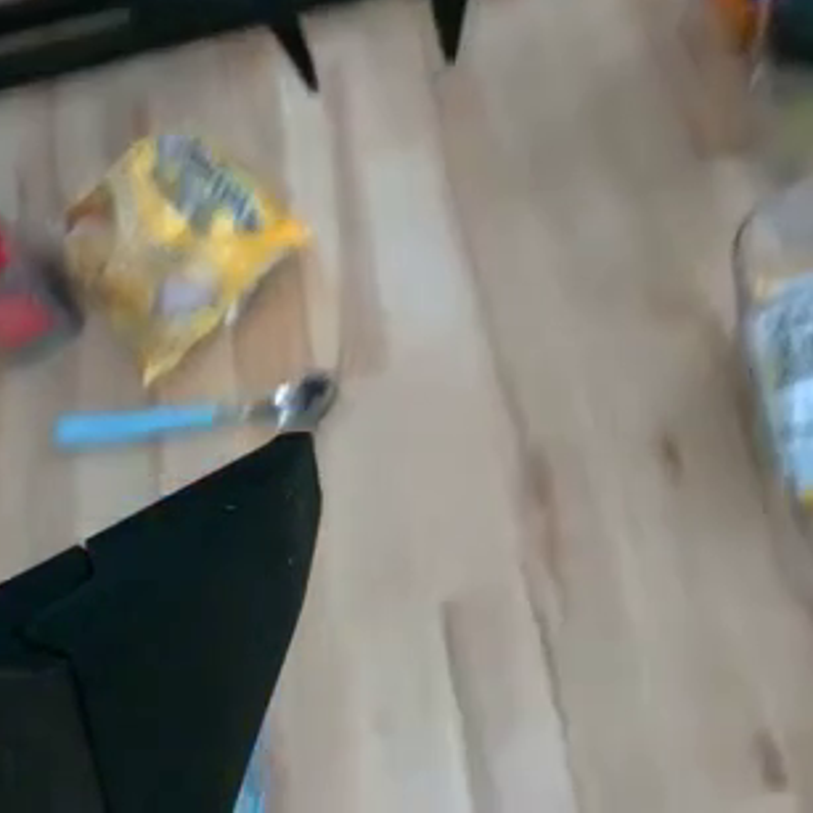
Prompt: Dragging the snack bag at (x=178, y=239) to the left in the image: toward the centre or away from the centre?
Response: Away from the centre.

Prompt: Suppose a robot drags the snack bag at (x=178, y=239) a little to the right. Relative to the image, is that away from the centre or toward the centre?
Response: Toward the centre.

